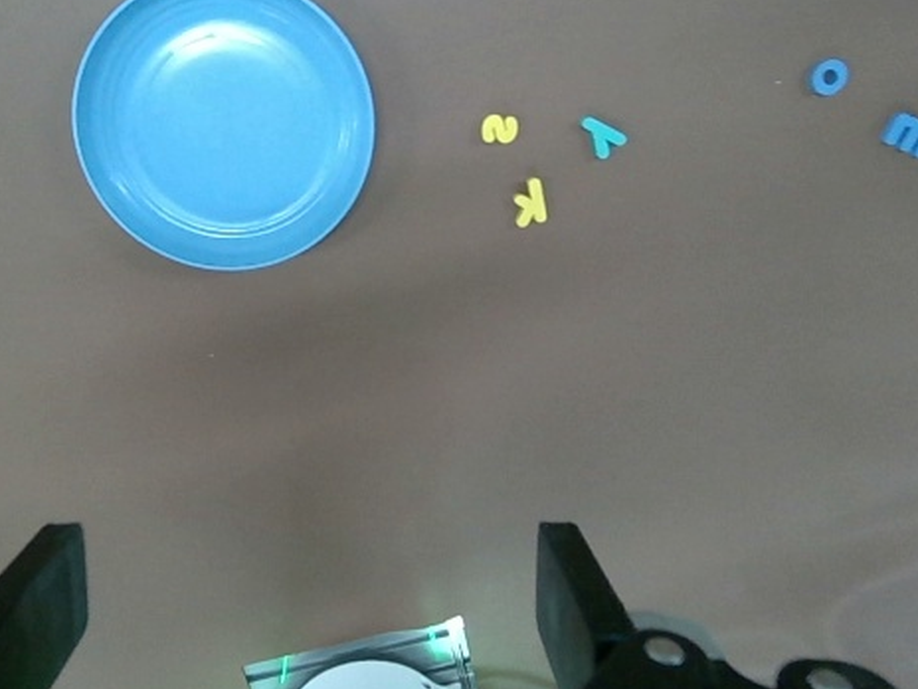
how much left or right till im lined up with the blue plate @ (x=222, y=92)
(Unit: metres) 0.08 meters to the left or so.
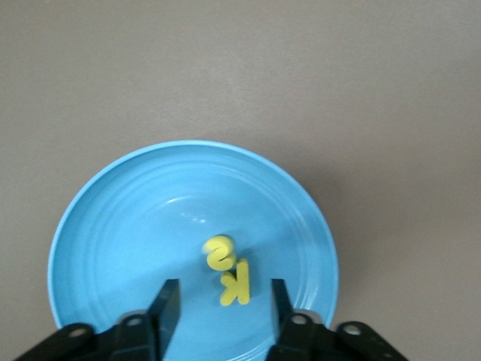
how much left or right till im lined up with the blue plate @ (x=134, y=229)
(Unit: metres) 0.07 meters to the left or so.
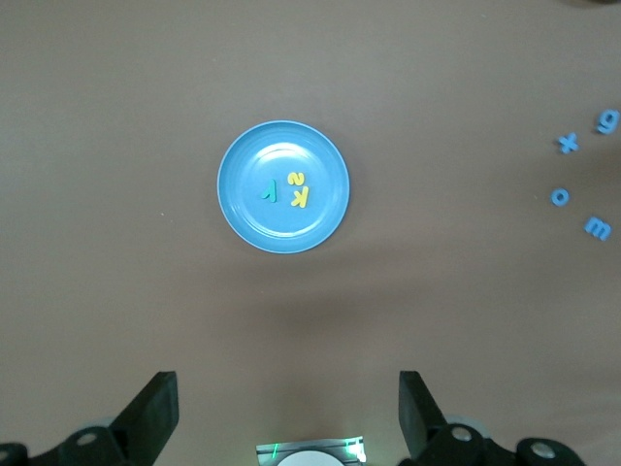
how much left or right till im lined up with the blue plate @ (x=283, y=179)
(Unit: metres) 0.04 meters to the left or so.
